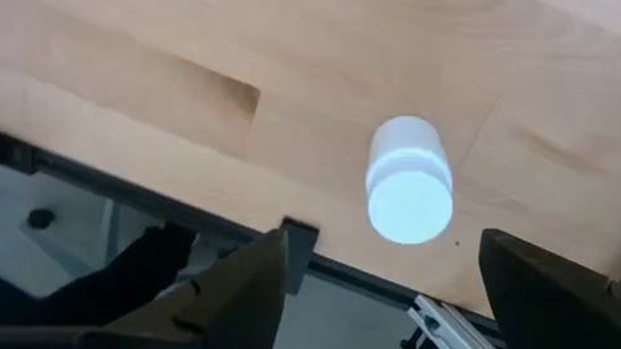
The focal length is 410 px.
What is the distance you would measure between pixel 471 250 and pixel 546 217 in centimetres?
5.0

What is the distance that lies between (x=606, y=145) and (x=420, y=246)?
0.402 feet

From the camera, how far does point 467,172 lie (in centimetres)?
23.7

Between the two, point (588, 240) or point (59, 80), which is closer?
point (588, 240)

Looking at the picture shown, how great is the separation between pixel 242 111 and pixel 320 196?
0.235 feet

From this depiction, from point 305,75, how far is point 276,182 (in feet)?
0.237

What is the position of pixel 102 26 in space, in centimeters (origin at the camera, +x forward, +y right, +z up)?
(24.5, -11.9, 8.6)

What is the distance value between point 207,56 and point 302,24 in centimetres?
5.9

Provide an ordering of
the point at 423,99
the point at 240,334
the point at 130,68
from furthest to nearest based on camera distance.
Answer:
the point at 130,68 > the point at 423,99 > the point at 240,334

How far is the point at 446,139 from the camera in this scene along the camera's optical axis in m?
0.231

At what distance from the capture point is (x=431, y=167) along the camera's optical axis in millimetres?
179

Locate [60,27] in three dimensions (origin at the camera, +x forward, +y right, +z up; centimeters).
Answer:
(25.1, -14.6, 8.7)

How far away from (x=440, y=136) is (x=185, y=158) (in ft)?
0.527

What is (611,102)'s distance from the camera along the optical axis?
0.204m

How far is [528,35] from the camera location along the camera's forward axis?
0.200 m

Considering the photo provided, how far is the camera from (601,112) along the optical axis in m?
0.207

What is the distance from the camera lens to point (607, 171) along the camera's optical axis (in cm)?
21.9

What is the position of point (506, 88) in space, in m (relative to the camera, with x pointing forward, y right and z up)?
(0.213, 0.106, 0.046)

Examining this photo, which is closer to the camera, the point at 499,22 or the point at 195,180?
the point at 499,22

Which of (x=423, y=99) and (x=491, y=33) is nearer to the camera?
(x=491, y=33)

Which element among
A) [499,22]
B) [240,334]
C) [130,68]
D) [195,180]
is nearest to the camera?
[240,334]

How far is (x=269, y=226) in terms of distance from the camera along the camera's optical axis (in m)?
0.281

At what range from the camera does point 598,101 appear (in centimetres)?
20.5
